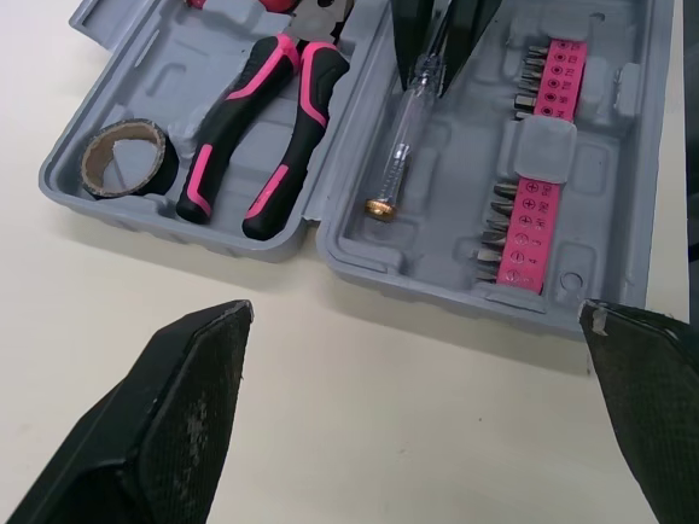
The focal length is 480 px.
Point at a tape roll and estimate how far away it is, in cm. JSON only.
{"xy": [158, 180], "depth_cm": 20.3}
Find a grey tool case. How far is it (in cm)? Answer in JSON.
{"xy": [179, 53], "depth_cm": 23.7}
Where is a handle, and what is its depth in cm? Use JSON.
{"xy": [324, 65], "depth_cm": 21.4}
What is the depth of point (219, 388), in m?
0.079
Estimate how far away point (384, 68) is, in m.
0.212
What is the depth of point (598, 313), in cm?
9.3
